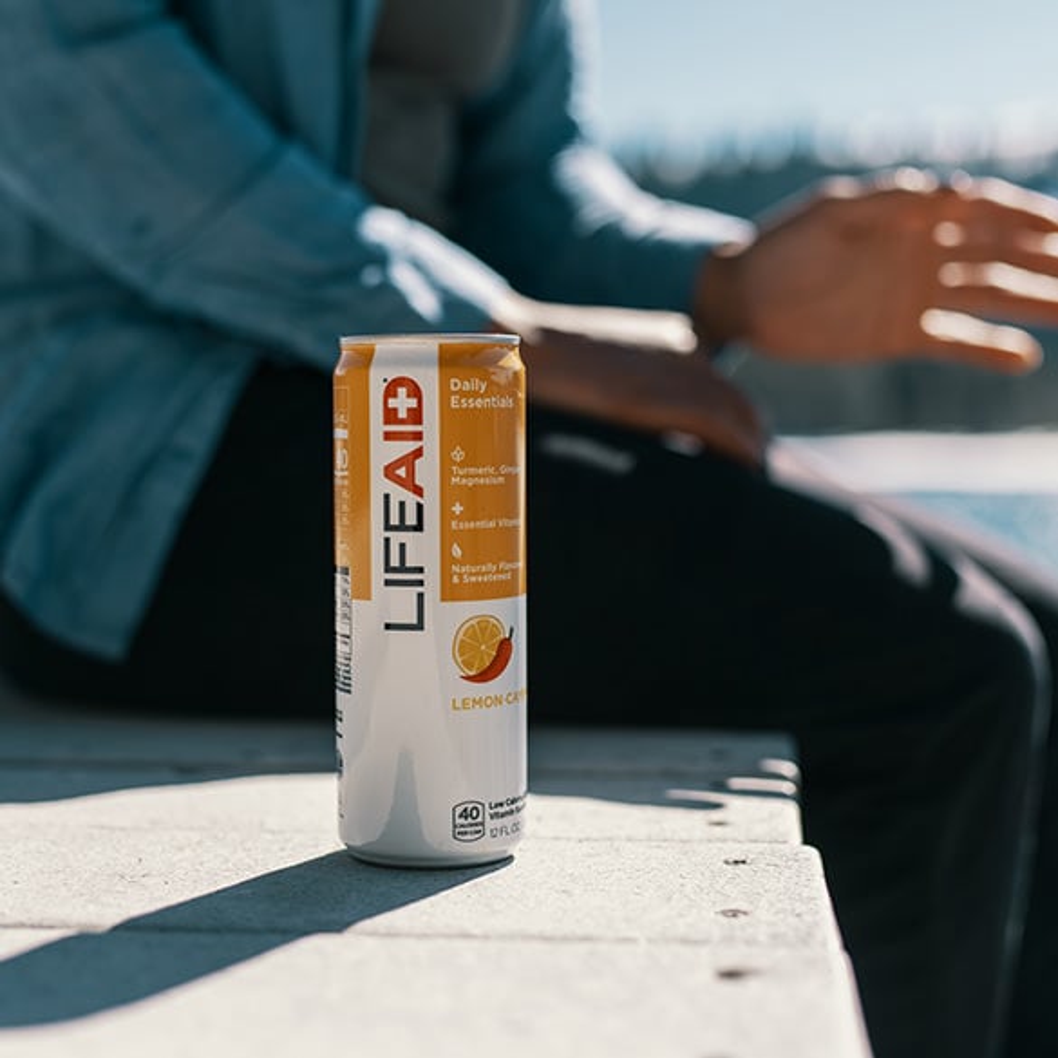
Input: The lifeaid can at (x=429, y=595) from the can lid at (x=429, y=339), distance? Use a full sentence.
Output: A straight line from the lifeaid can at (x=429, y=595) to the can lid at (x=429, y=339) would be 7.5 centimetres long.
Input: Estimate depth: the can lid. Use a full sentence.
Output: The can lid has a depth from the camera of 75.5 centimetres.
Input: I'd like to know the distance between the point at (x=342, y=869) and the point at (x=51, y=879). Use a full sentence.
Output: From the point at (x=342, y=869) to the point at (x=51, y=879) it is 8.7 centimetres.
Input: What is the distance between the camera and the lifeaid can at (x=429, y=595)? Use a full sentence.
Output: Along the camera's viewing axis, the lifeaid can at (x=429, y=595) is 76.2 centimetres out.
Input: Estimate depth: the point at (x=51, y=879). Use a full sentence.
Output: In camera coordinates, the point at (x=51, y=879) has a depth of 76.6 centimetres.
